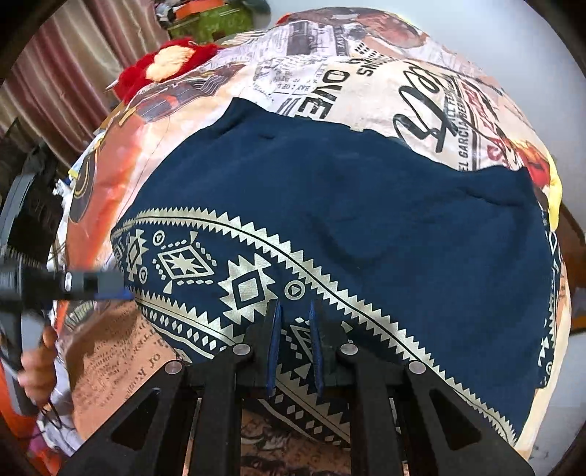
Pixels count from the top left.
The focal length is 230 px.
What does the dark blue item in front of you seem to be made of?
It seems to be made of woven fabric.
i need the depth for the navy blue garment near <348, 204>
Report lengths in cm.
14.7 centimetres.
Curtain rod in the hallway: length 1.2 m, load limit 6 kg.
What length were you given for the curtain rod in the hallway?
The hallway curtain rod is 1.2 m long.
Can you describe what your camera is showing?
A navy blue cloth item with a pale geometric border lies on a printed bedspread, with dark gripper fingers in the foreground and a hand holding another dark device at the left.
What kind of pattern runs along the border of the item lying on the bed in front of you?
It has a pale geometric pattern with zigzag edges, diamonds, small circles and dots.
